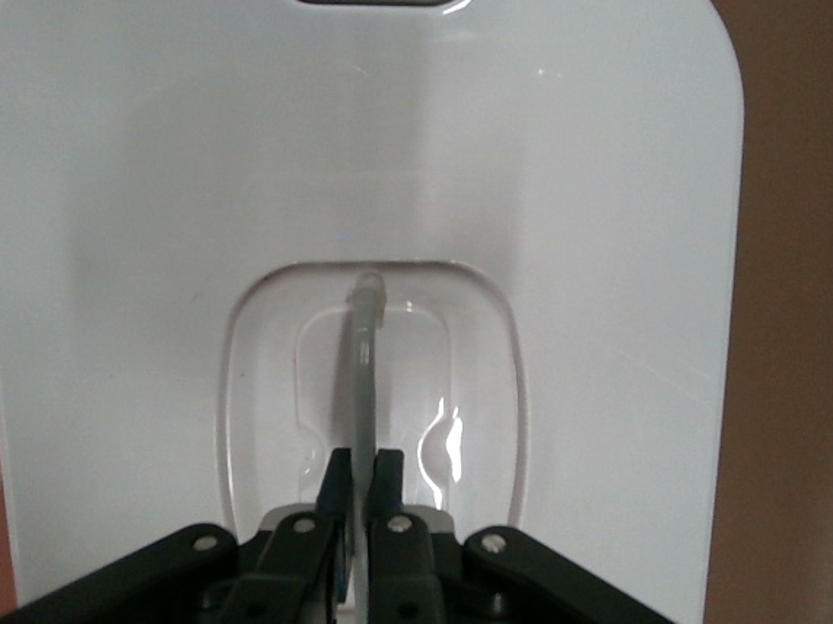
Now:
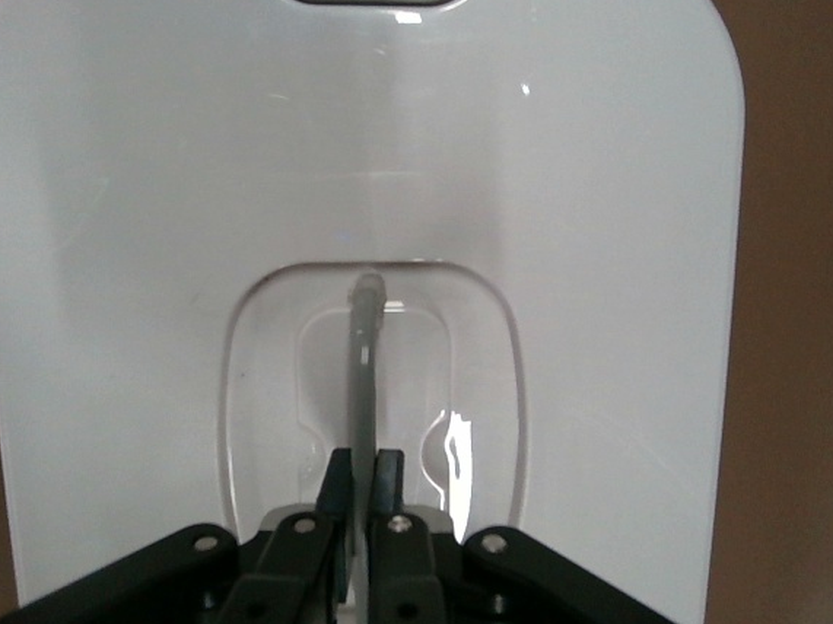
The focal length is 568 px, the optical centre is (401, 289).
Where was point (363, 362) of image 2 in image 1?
moved
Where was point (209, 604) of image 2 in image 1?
on the gripper
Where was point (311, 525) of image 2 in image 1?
on the gripper
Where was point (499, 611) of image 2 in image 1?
on the gripper
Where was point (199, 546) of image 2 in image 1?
on the gripper
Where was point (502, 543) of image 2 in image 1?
on the gripper
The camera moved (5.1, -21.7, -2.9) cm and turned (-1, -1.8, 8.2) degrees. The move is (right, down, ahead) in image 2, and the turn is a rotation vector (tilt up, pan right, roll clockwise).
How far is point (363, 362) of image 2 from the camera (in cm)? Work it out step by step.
In image 1: it moved, so can't triangulate
Estimated depth ≈ 16.2 cm
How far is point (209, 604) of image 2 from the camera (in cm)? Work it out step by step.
In image 1: it moves with the camera, so can't triangulate
Estimated depth ≈ 10.7 cm
